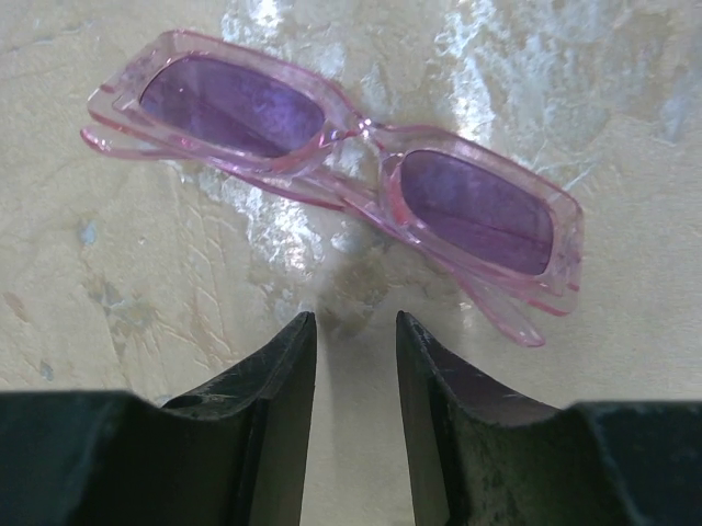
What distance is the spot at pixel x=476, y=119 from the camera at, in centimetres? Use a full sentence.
From the lens, the spot at pixel x=476, y=119 is about 13.4 cm away.
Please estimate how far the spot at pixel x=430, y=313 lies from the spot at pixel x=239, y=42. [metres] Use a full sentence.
The Euclidean distance from the spot at pixel x=430, y=313 to the spot at pixel x=239, y=42 measures 0.110 m.
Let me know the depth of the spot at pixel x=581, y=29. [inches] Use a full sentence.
Along the camera's viewing axis, the spot at pixel x=581, y=29 is 4.9 in out.
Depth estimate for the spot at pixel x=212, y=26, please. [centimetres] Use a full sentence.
The range from the camera to the spot at pixel x=212, y=26 is 13.4 cm.
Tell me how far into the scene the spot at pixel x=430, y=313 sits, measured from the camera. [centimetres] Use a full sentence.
Seen from the camera, the spot at pixel x=430, y=313 lies at a depth of 15.6 cm.
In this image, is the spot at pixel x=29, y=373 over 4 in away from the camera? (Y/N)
Y.
